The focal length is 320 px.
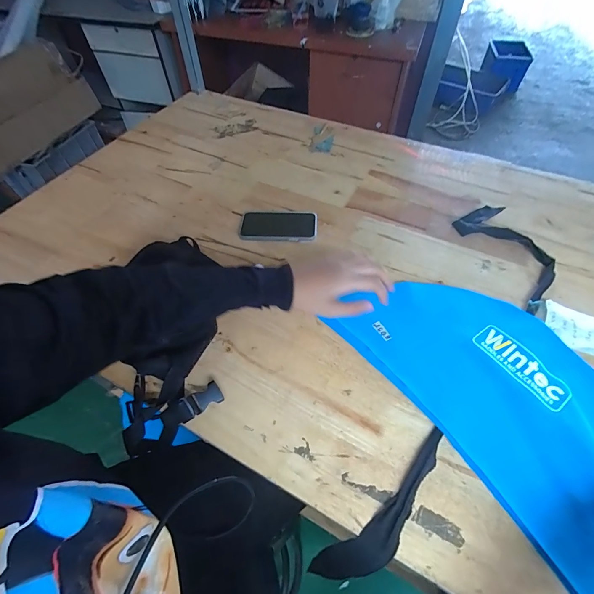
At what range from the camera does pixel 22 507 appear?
0.204 m

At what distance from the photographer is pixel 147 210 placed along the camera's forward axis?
650 millimetres

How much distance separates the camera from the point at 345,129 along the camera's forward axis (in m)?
0.837

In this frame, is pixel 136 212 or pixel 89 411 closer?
pixel 136 212

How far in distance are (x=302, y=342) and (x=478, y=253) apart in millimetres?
365

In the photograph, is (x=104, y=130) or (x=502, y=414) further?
(x=104, y=130)

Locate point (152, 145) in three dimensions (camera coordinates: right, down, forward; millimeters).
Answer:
(-357, -374, 790)

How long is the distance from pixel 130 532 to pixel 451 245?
2.005 feet

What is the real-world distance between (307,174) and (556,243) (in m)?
0.498

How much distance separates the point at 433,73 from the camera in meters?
1.848

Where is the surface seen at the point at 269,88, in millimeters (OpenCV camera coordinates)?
(-154, -1185, 1810)

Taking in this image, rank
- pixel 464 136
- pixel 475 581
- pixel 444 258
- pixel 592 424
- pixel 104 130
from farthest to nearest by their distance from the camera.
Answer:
1. pixel 464 136
2. pixel 104 130
3. pixel 444 258
4. pixel 592 424
5. pixel 475 581

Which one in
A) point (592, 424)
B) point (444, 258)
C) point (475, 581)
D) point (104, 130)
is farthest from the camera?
point (104, 130)

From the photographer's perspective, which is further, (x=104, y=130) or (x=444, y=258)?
(x=104, y=130)

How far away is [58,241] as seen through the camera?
0.619 m

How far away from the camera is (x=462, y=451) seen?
1.290ft

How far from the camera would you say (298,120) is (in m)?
0.863

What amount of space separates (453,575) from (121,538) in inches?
12.80

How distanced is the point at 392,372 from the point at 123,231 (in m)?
0.560

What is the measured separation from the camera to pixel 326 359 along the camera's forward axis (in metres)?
0.464

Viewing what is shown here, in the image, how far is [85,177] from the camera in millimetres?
708

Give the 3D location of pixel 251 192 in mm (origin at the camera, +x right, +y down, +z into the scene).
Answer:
(-97, -225, 685)

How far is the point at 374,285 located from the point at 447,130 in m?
2.449
